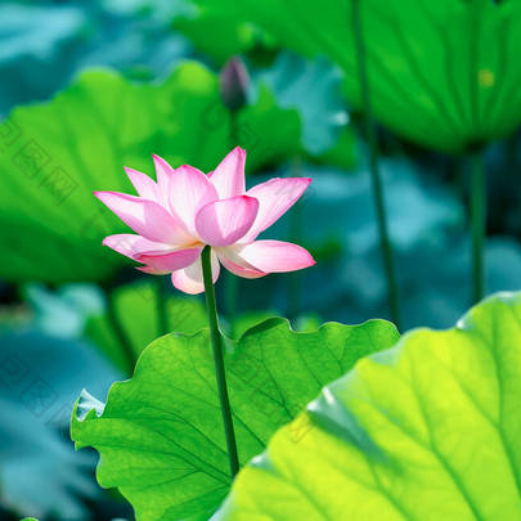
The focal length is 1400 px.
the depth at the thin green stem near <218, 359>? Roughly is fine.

130cm or so.

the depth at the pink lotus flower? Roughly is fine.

129cm or so.

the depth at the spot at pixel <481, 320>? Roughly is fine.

123cm or so.

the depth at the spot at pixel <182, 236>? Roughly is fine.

133cm or so.

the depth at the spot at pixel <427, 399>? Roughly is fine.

122cm or so.

